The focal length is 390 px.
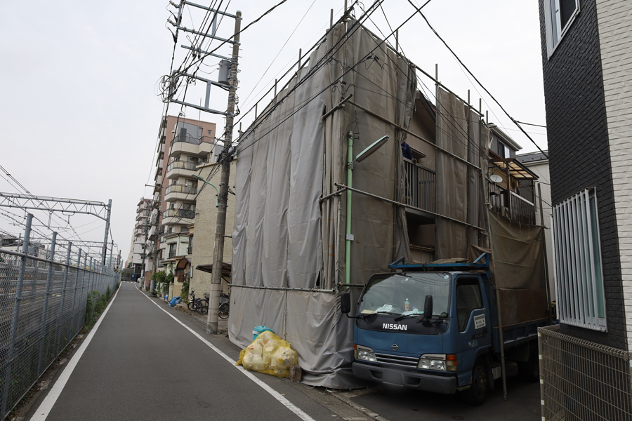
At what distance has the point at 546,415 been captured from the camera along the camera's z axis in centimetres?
483

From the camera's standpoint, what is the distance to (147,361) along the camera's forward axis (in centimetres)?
869

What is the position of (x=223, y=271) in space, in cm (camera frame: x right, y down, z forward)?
(-453, 301, 1895)

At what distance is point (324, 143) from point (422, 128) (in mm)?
5564

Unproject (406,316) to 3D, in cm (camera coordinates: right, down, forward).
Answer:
(140, 166, 601)

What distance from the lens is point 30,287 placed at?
221 inches

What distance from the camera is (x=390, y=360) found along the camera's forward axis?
19.5 feet

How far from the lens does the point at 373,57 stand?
8969 millimetres

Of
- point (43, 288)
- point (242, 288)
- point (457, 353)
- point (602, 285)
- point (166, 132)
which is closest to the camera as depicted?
point (602, 285)

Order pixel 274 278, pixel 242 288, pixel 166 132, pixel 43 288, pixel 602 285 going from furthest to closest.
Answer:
1. pixel 166 132
2. pixel 242 288
3. pixel 274 278
4. pixel 43 288
5. pixel 602 285

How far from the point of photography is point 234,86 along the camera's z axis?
14242 mm

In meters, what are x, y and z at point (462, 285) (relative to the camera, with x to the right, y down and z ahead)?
(2.43, 1.24, 6.40)

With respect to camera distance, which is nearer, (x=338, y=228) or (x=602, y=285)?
(x=602, y=285)

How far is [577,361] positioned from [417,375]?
201 cm

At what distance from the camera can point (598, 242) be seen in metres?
4.79

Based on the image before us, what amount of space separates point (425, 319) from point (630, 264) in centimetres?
259

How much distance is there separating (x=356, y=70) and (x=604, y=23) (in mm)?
4739

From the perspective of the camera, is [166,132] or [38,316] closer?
[38,316]

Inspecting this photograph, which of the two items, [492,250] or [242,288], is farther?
[242,288]

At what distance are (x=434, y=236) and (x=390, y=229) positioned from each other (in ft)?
10.0

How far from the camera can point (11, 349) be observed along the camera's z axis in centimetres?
478

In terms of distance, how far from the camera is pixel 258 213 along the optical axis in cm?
1145

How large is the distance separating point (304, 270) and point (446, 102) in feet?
22.5
